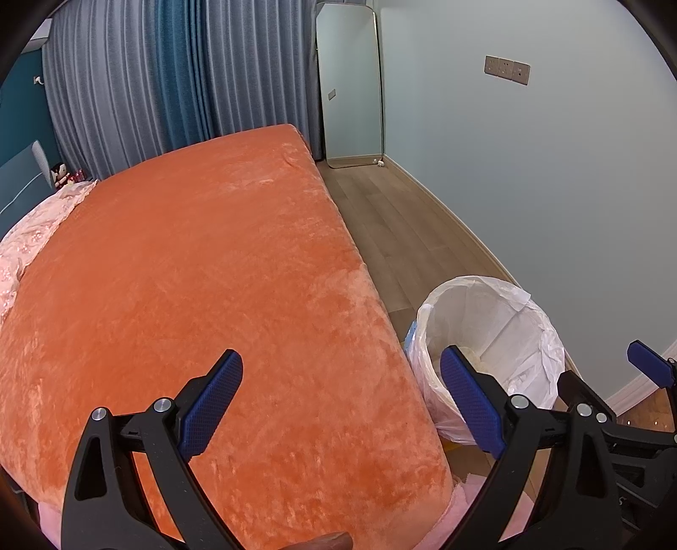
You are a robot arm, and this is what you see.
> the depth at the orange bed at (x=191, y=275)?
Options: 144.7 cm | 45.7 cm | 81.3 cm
45.7 cm
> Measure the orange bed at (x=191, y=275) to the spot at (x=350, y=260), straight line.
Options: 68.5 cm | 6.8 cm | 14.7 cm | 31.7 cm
31.7 cm
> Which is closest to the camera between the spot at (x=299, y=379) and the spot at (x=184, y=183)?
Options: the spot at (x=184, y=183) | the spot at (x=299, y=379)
the spot at (x=299, y=379)
